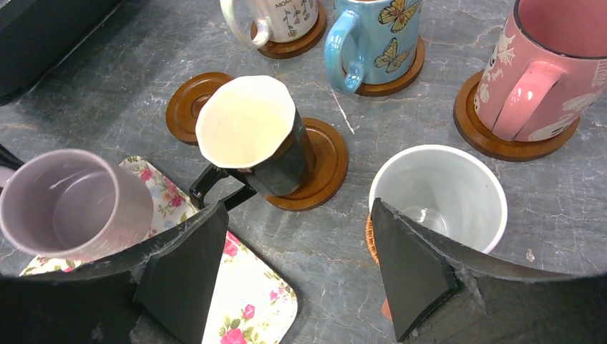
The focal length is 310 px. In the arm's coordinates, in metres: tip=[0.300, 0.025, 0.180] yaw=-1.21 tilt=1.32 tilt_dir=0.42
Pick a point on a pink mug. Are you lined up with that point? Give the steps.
Pink mug: at (542, 82)
Where the gripper would land if lowered vertically: (338, 260)
Offset right in the image ≈ 0.152 m
Offset up in the image ≈ 0.090 m
Image right, in the arm's axes = (cos(yaw), sin(yaw)) = (cos(-1.21), sin(-1.21)) = (0.353, -0.936)
Image up, in the arm's axes = (-sin(yaw), cos(yaw)) = (0.936, 0.353)
Move = offset right * image right + offset up * image up = 0.152 * (0.353, -0.936) + 0.090 * (0.936, 0.353) = (0.138, -0.111) m
Goal = tip + move = (0.300, 0.025) + (0.138, -0.111) = (0.438, -0.086) m
Distance to move = sqrt(0.138^2 + (-0.111)^2) = 0.177 m
Lined up (within 0.02 m)? 0.177 >= 0.02, so no
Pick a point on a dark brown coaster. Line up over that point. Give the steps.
Dark brown coaster: at (277, 50)
Where the gripper would land if lowered vertically: (338, 260)
Offset right in the image ≈ -0.068 m
Offset up in the image ≈ 0.274 m
Image right, in the arm's axes = (cos(yaw), sin(yaw)) = (cos(-1.21), sin(-1.21)) = (0.353, -0.936)
Image up, in the arm's axes = (-sin(yaw), cos(yaw)) = (0.936, 0.353)
Move = offset right * image right + offset up * image up = -0.068 * (0.353, -0.936) + 0.274 * (0.936, 0.353) = (0.232, 0.160) m
Goal = tip + move = (0.300, 0.025) + (0.232, 0.160) = (0.532, 0.185) m
Distance to move = sqrt(0.232^2 + 0.160^2) = 0.282 m
Lined up already (within 0.02 m)? 0.282 >= 0.02, so no
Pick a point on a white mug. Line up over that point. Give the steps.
White mug: at (433, 180)
Where the gripper would land if lowered vertically: (338, 260)
Offset right in the image ≈ 0.085 m
Offset up in the image ≈ 0.049 m
Image right, in the arm's axes = (cos(yaw), sin(yaw)) = (cos(-1.21), sin(-1.21)) = (0.353, -0.936)
Image up, in the arm's axes = (-sin(yaw), cos(yaw)) = (0.936, 0.353)
Move = offset right * image right + offset up * image up = 0.085 * (0.353, -0.936) + 0.049 * (0.936, 0.353) = (0.076, -0.062) m
Goal = tip + move = (0.300, 0.025) + (0.076, -0.062) = (0.376, -0.037) m
Distance to move = sqrt(0.076^2 + (-0.062)^2) = 0.098 m
Lined up already (within 0.02 m)? 0.098 >= 0.02, so no
